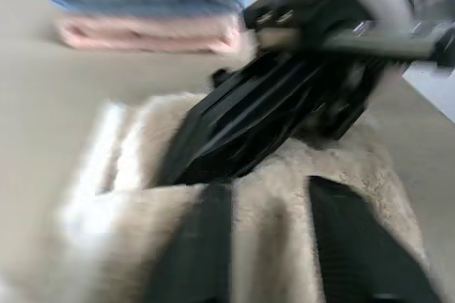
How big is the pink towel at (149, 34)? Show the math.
Real size ~ 15.8 cm
Opposite edges: (60, 34), (239, 34)
Size in pixels = 239 - 60 = 179 px
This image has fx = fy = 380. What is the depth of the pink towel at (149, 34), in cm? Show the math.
Depth = focal length * real size / size in pixels = 380 * 15.8 / 179 = 33.5 cm
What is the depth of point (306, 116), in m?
0.144
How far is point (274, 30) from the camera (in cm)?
14.3
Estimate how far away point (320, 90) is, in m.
0.146
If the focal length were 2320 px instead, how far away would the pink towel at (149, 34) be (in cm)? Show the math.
Depth = focal length * real size / size in pixels = 2320 * 15.8 / 179 = 204.8 cm
